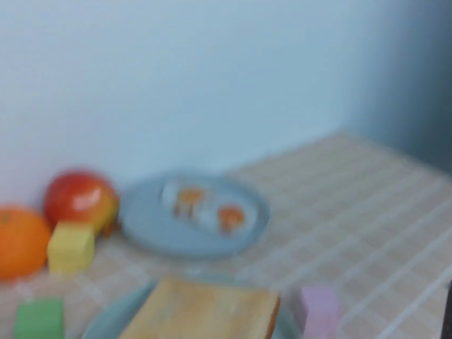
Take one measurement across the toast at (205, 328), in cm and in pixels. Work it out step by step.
Real span ~ 12.9 cm
Endpoints: (126, 328), (273, 328)
Span in the image = 273 - 126 = 147 px
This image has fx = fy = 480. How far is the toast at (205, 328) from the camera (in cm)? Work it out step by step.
Depth = focal length * real span / span in the image = 480 * 12.9 / 147 = 42.1 cm
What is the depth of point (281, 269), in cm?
60.4
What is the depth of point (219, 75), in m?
0.709
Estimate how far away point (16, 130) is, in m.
0.518
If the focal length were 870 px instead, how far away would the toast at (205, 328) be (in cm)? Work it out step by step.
Depth = focal length * real span / span in the image = 870 * 12.9 / 147 = 76.3 cm
